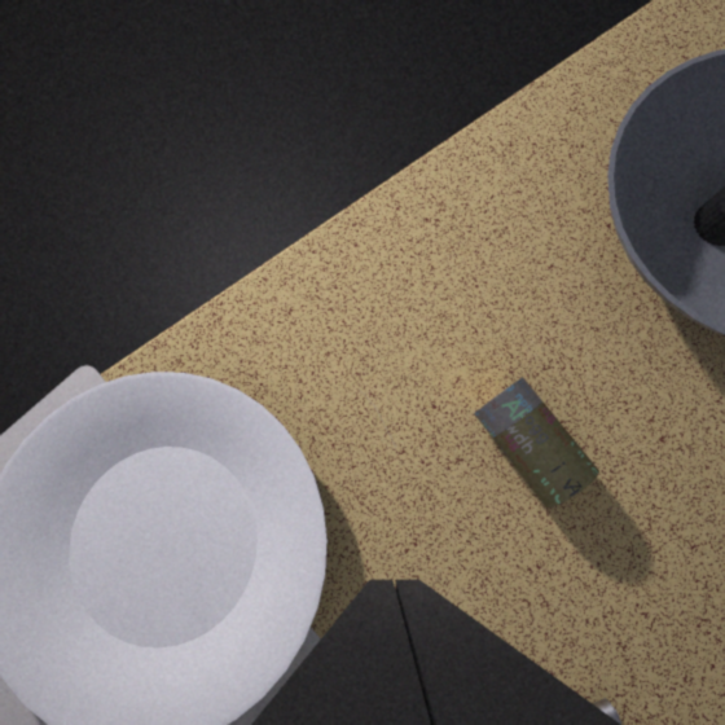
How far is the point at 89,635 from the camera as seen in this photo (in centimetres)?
27.8

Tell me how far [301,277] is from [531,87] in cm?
19.5

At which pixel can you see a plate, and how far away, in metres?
(156,556), 0.287 metres

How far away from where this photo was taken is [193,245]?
40.22 inches

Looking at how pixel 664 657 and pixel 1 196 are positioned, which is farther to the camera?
pixel 1 196

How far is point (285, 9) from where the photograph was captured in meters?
1.127

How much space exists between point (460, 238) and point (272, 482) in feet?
0.596

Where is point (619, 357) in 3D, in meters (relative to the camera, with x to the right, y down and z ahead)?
(0.147, -0.003, 0.301)

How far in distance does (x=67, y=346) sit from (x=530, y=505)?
0.964 metres

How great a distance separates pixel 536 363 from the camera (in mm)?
303

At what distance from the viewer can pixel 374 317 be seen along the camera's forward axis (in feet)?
1.029

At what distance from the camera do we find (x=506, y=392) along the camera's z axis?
26.7 cm

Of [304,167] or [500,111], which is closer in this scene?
[500,111]

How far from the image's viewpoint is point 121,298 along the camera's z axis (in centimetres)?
100.6

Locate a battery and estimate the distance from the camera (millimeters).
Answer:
(537, 444), 262 millimeters

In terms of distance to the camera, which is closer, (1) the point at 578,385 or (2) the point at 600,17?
(1) the point at 578,385

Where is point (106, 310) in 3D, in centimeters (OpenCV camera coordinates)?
(-48.9, -10.0, 100.3)

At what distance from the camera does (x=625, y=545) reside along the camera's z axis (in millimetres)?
280

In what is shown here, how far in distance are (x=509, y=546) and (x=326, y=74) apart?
107.5 cm
